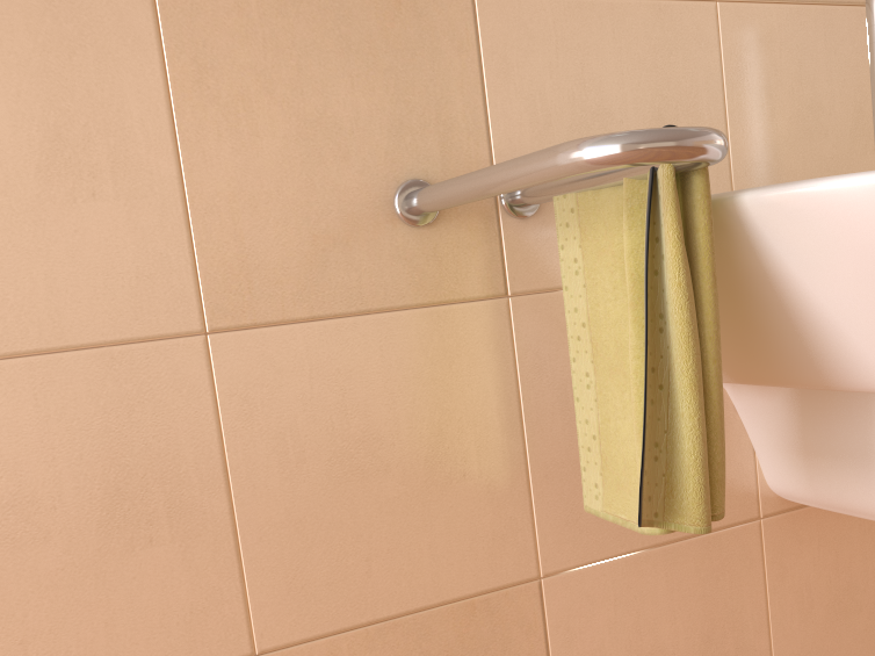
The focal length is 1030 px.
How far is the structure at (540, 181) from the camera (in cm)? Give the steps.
Opposite edges: (399, 215), (724, 135)
Physical size ≈ 25.1 cm
Apparent size = sqrt((724 - 399)^2 + (215 - 135)^2) = 335 px
Depth = focal length * physical size / apparent size = 1030 * 25.1 / 335 = 77.2 cm
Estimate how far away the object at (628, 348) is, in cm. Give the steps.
Opposite edges: (628, 177), (654, 532)
Physical size ≈ 28.0 cm
Apparent size = sqrt((654 - 628)^2 + (532 - 177)^2) = 356 px
Depth = focal length * physical size / apparent size = 1030 * 28.0 / 356 = 81.0 cm
